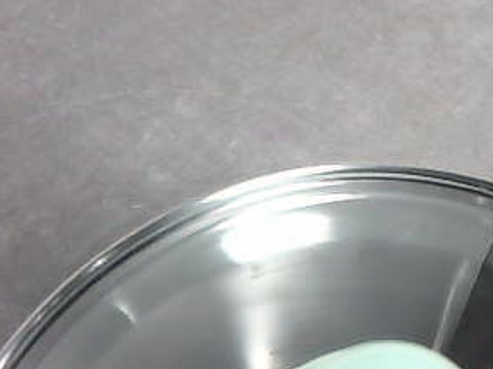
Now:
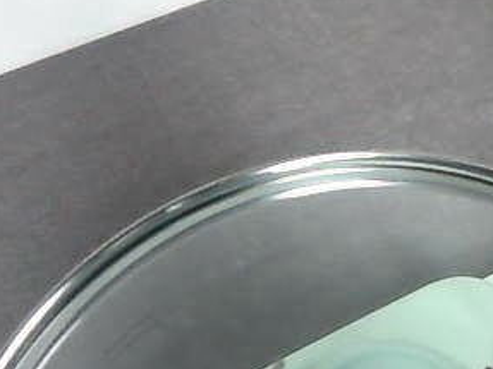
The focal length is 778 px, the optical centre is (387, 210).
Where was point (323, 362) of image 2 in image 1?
moved
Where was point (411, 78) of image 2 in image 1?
out of view
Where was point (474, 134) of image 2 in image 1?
out of view
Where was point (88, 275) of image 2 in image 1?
moved
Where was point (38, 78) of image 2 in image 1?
out of view
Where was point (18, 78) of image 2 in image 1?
out of view
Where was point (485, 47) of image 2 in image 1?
out of view
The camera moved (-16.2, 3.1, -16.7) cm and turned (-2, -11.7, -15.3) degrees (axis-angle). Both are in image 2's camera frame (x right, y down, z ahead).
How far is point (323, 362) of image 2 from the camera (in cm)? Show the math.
Same point in image 1: it moved, so can't triangulate
Depth by eye ≈ 11.3 cm
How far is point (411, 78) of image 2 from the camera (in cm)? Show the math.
Same point in image 1: out of view, so can't triangulate
Depth by eye ≈ 54.4 cm
